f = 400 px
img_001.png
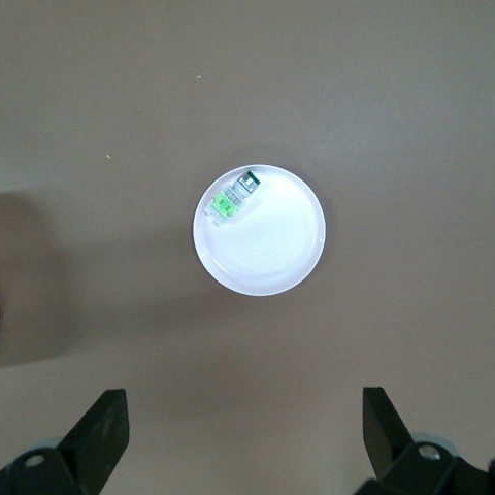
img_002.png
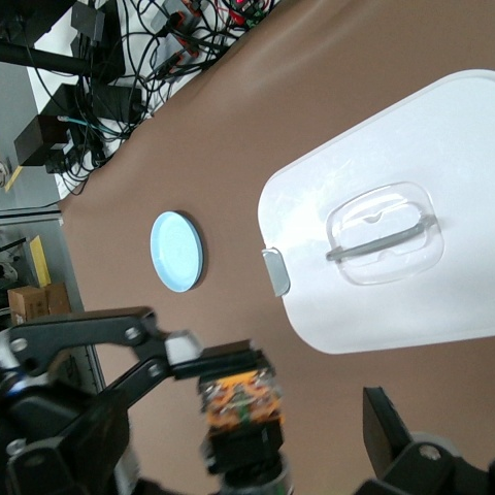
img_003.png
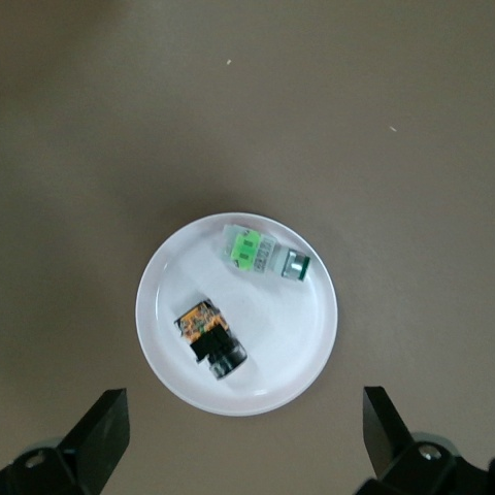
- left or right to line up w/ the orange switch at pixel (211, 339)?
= left
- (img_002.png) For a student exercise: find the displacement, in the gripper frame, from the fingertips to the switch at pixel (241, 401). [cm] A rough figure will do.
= left: 1, down: 4, forward: 7
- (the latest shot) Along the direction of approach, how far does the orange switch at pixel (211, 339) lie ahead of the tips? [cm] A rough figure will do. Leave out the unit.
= 19
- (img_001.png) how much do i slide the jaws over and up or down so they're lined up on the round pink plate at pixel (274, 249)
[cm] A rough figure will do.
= right: 2, up: 1
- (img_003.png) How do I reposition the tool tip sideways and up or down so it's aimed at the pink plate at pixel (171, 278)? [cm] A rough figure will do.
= left: 8, up: 1
